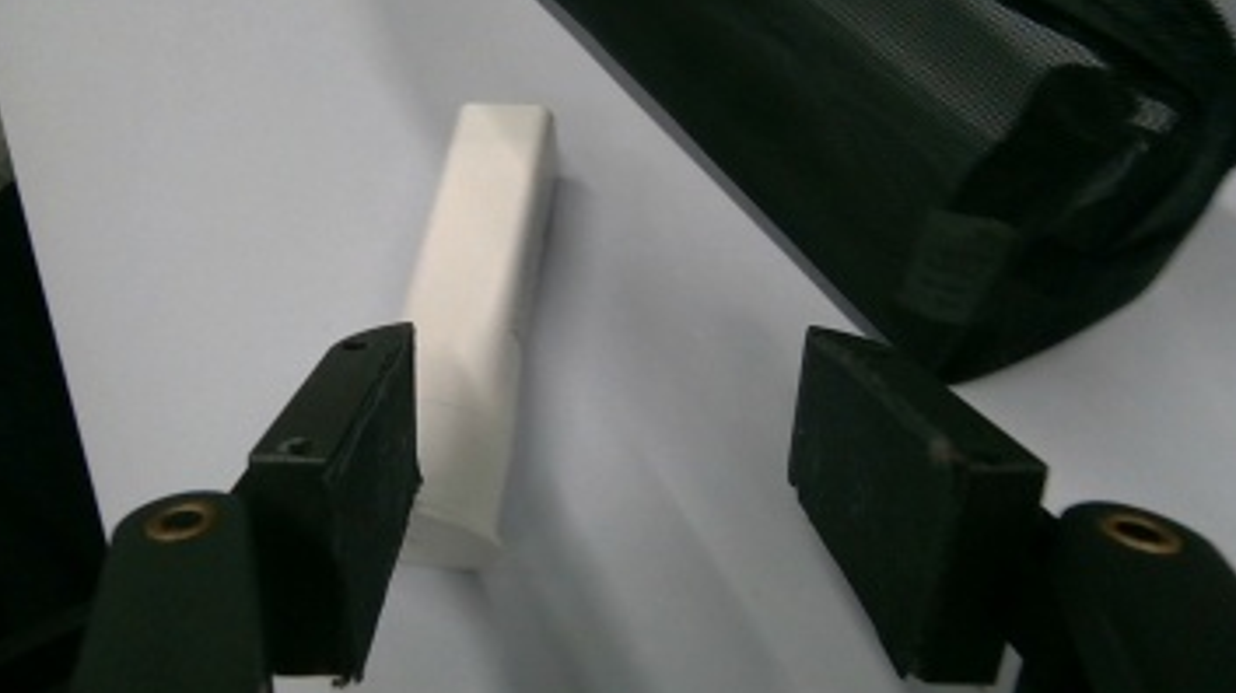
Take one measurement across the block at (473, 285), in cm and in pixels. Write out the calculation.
Real size ≈ 8.9 cm
Opposite edges: (431, 566), (500, 106)
Size in the image = sqrt((500 - 431)^2 + (566 - 106)^2) = 465 px
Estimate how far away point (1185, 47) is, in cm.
8.4
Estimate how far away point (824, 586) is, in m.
0.12
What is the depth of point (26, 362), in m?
0.26
